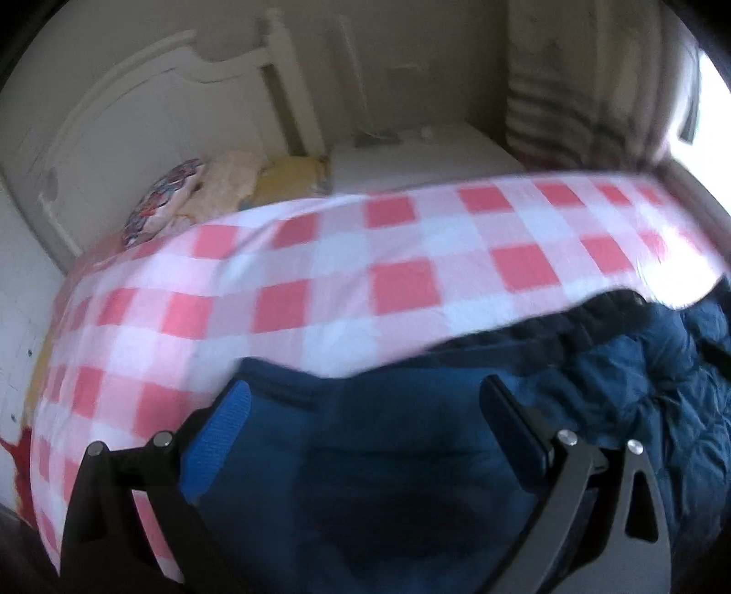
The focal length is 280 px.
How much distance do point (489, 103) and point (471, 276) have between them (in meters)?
0.989

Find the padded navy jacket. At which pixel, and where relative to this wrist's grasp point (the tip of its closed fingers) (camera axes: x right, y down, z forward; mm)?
(389, 457), offset (12, 43, -7)

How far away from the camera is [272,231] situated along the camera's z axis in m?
0.338

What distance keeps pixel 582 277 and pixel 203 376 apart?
0.367 m

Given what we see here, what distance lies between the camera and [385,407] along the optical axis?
0.139 m

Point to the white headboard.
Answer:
[137,114]

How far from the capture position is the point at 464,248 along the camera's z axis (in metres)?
0.256

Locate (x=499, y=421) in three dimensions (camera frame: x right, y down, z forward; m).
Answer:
(0.052, 0.046, 0.092)

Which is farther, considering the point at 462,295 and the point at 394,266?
the point at 394,266

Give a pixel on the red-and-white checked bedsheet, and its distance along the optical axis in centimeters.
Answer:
(398, 283), 24.6 centimeters

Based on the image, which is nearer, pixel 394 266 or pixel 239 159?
pixel 394 266

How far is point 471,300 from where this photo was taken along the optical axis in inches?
8.67

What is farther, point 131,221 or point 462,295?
point 131,221

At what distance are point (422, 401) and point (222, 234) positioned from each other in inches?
12.97

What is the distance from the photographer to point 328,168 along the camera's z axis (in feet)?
2.603

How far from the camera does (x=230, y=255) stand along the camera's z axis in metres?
0.322

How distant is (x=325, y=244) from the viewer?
301 millimetres

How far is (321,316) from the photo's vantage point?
0.790 ft

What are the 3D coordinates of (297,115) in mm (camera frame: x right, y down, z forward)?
(-227, -622, 781)

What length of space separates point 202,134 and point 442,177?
2.773 feet
